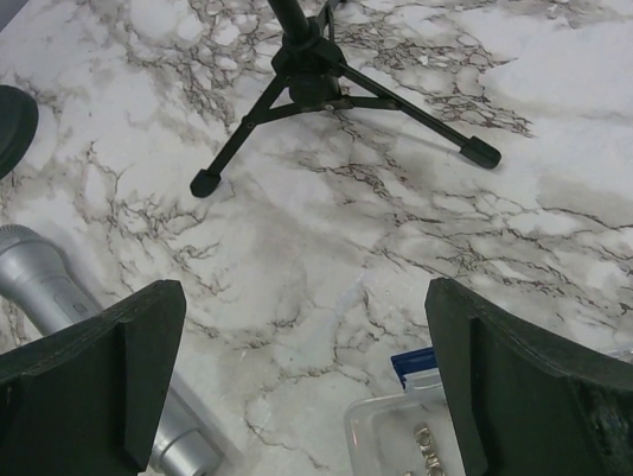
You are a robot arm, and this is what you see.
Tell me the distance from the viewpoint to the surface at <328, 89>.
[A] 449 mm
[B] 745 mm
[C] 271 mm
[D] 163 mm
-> C
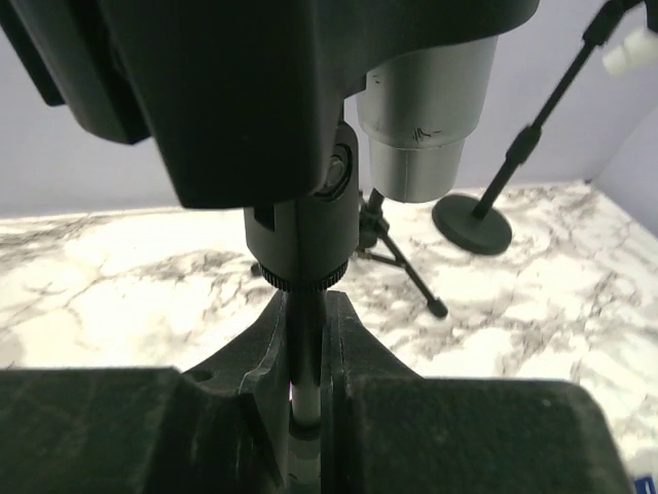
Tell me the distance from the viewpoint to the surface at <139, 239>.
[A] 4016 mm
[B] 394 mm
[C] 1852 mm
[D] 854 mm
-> B
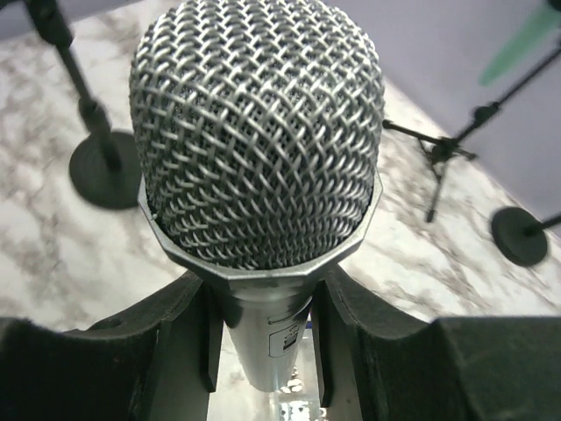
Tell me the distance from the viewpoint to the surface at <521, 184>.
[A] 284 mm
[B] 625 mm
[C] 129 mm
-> B
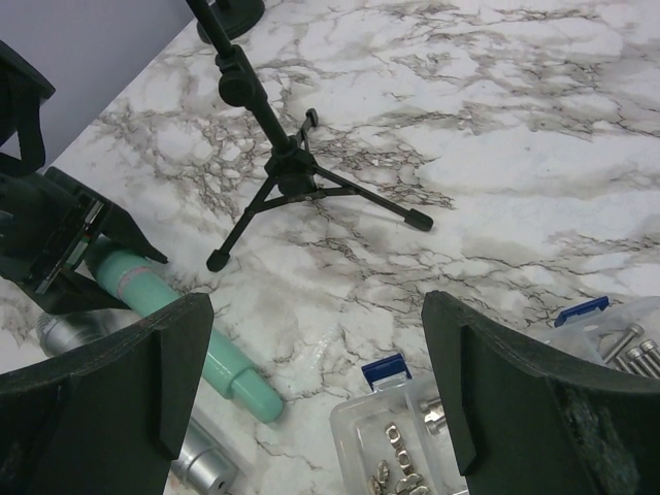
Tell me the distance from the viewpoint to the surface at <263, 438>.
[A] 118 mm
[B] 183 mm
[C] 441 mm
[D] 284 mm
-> D
